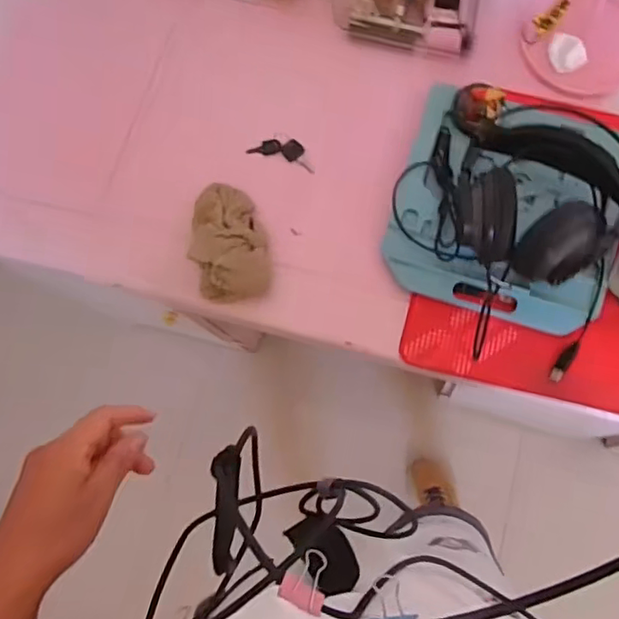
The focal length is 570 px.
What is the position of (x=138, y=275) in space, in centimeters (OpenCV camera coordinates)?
(-30.2, -6.1, 116.6)

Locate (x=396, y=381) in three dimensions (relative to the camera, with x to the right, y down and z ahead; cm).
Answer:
(22.5, 18.2, 140.9)

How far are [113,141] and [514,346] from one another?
722 millimetres

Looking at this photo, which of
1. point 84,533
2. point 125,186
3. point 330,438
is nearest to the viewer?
point 84,533

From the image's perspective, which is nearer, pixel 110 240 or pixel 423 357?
pixel 423 357

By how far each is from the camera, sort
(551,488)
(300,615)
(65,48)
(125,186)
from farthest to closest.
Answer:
(551,488) > (125,186) > (65,48) > (300,615)

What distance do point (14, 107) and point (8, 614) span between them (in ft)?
2.28

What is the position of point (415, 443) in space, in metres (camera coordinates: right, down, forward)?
(0.269, 0.333, 1.386)

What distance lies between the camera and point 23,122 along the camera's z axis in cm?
88.9

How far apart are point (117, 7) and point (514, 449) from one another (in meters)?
1.18

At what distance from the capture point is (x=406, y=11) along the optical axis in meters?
0.77

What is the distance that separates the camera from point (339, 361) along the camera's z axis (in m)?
1.47

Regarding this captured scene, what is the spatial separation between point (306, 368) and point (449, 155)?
88.1 centimetres

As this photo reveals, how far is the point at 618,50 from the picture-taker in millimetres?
702

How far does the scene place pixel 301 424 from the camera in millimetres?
1523

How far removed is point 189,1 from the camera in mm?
854

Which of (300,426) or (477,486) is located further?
(300,426)

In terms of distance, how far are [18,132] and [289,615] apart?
0.81 meters

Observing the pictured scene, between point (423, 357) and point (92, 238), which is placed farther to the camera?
point (92, 238)

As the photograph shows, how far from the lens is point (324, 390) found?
58.69 inches

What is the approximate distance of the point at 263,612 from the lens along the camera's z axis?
28.3 cm

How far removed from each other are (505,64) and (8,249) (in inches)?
30.21

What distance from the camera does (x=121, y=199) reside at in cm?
107.5
